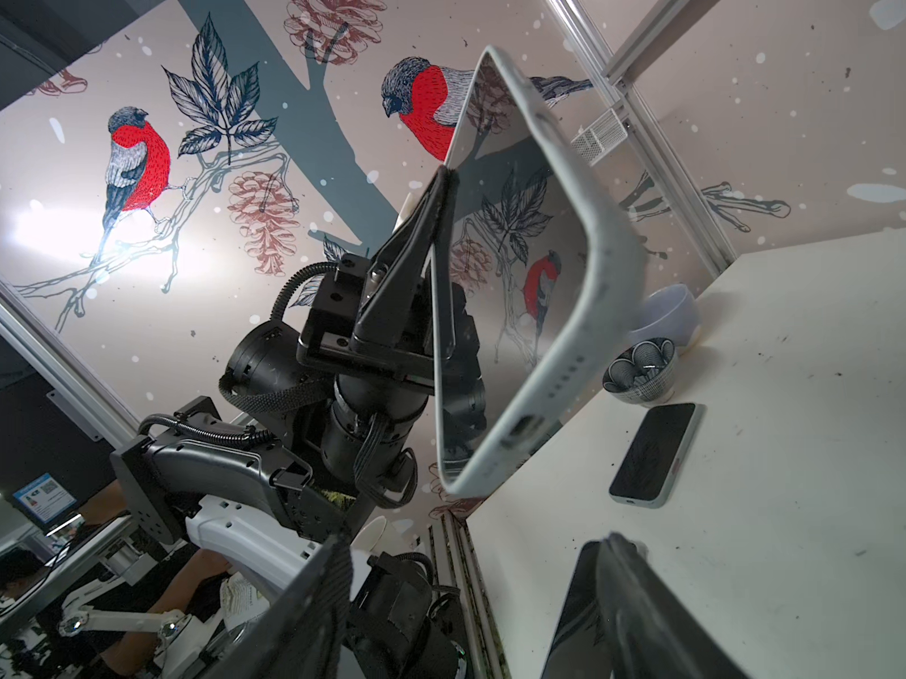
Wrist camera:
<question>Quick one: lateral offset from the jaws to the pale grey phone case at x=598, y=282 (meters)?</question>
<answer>right: 0.018 m</answer>
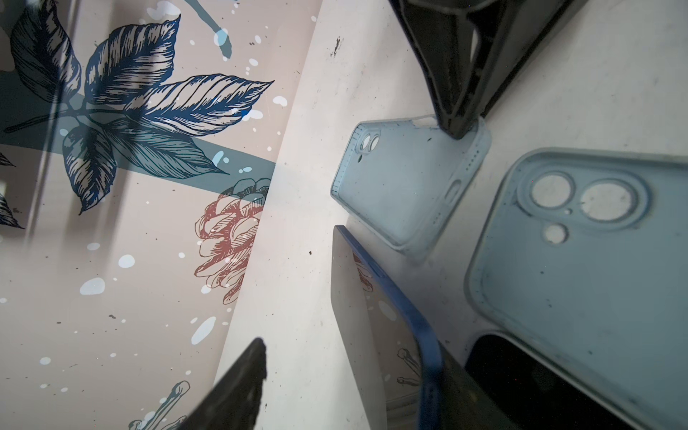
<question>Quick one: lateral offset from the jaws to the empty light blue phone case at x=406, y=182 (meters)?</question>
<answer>right: 0.047 m</answer>
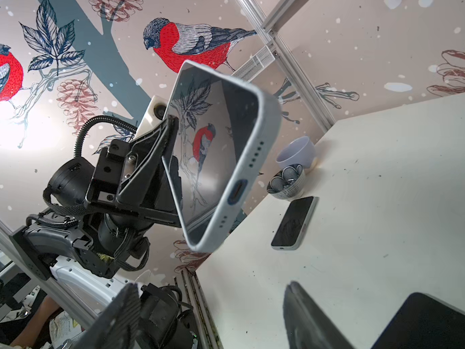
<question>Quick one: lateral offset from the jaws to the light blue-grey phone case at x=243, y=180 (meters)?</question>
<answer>right: 0.013 m</answer>
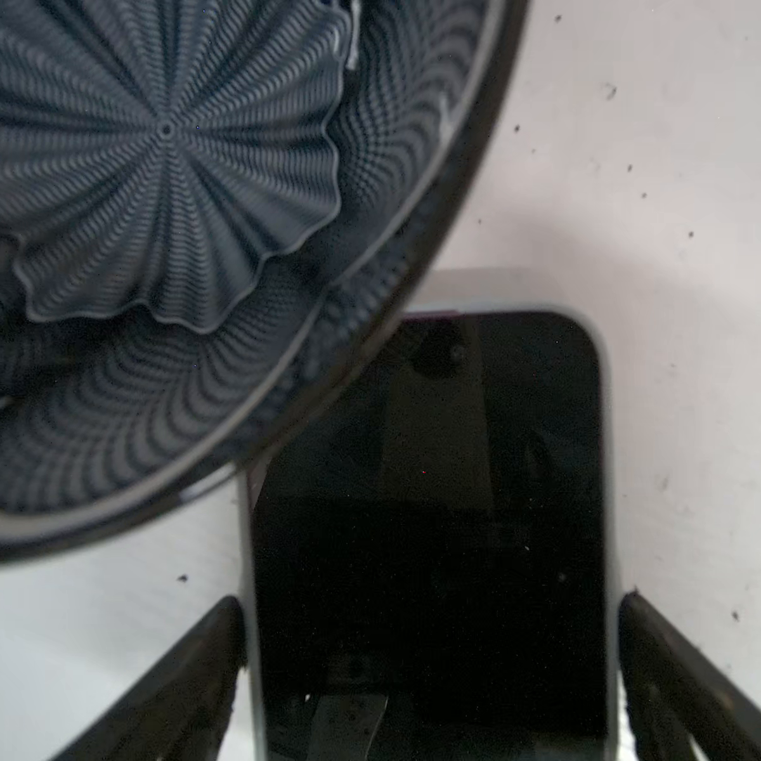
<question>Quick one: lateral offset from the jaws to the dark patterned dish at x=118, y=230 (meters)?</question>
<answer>left: 0.055 m</answer>
